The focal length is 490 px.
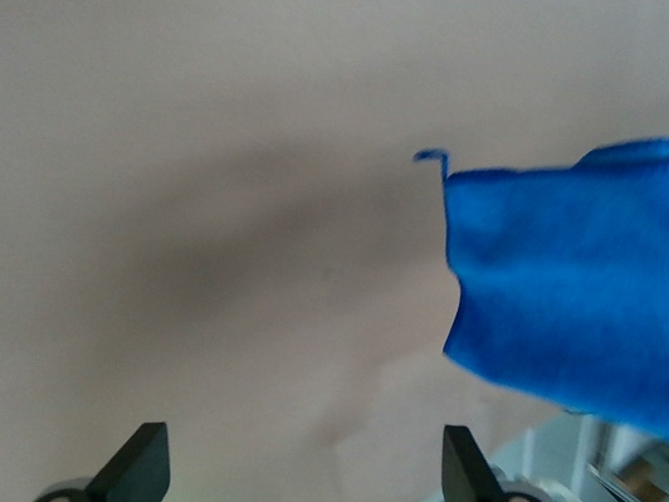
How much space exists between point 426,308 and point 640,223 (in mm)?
488

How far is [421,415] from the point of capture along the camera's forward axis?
814 mm

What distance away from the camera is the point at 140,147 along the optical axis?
0.474 meters

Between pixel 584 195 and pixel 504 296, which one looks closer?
pixel 584 195

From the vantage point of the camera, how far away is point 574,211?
0.937 feet

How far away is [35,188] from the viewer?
17.35 inches

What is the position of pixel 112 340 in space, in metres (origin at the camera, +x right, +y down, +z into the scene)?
(-0.237, 0.096, 0.516)

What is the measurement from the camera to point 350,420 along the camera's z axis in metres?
0.731

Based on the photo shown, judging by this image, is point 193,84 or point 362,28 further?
point 362,28

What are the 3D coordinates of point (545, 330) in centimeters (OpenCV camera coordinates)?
(12.7, 4.8, 29.1)

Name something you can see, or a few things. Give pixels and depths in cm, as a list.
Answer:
- towel [596, 281]: 27.4 cm

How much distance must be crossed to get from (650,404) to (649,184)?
118mm

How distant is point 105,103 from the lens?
0.449 metres

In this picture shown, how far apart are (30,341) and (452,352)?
0.408m

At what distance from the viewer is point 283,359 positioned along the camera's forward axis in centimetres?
63.5

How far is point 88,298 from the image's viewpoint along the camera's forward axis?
49.1 cm

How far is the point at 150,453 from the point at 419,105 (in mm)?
564

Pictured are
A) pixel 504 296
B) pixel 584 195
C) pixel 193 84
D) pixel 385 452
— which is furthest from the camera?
pixel 385 452
